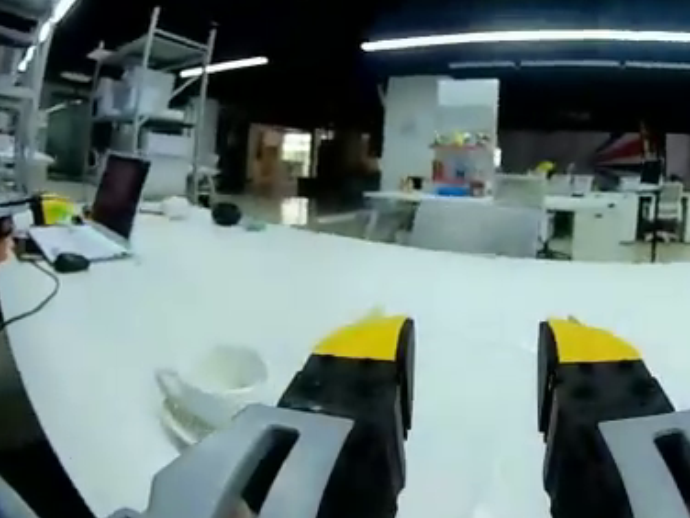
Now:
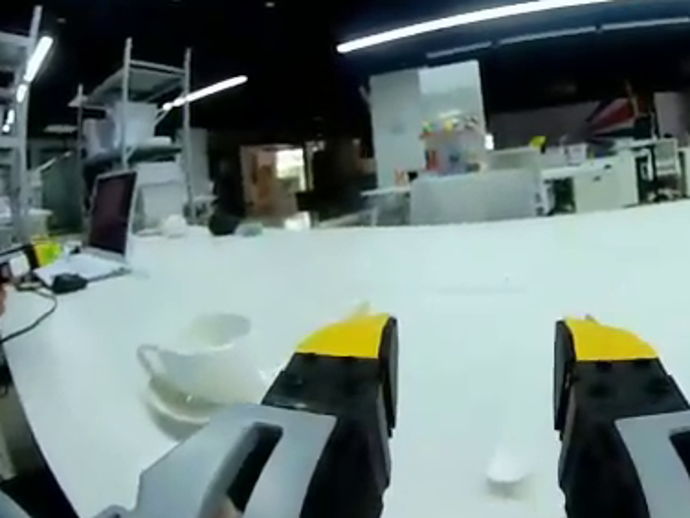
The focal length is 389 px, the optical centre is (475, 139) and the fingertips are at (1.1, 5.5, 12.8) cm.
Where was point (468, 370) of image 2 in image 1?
[458, 421]
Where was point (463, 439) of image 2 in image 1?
[450, 489]
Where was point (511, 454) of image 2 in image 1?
[489, 510]
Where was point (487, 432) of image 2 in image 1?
[471, 485]
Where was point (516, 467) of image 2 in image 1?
out of view
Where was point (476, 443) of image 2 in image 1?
[461, 492]
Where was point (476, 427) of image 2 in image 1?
[462, 479]
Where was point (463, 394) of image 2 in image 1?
[452, 445]
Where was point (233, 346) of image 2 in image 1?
[252, 390]
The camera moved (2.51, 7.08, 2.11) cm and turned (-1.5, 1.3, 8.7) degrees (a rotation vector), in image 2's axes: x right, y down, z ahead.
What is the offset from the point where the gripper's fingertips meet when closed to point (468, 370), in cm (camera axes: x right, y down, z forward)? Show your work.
Match in image 1: (458, 421)
Lens distortion: too large to triangulate
Estimated depth ≈ 31.4 cm
Right of the camera ≈ -0.6 cm
Down from the camera ≈ 21.3 cm
Offset = (right, down, depth) − fingertips = (-0.6, 21.3, 31.4) − (1.1, 5.5, 12.8) = (-1.7, 15.8, 18.6) cm
Would the fingertips close on that exact spot? no
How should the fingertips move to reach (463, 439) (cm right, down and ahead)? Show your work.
Match in image 1: (450, 489)
Lens distortion: too large to triangulate
Estimated depth ≈ 20.9 cm
Right of the camera ≈ -0.8 cm
Down from the camera ≈ 20.7 cm
Offset = (right, down, depth) − fingertips = (-0.8, 20.7, 20.9) − (1.1, 5.5, 12.8) = (-1.9, 15.2, 8.1) cm
Would the fingertips close on that exact spot? no
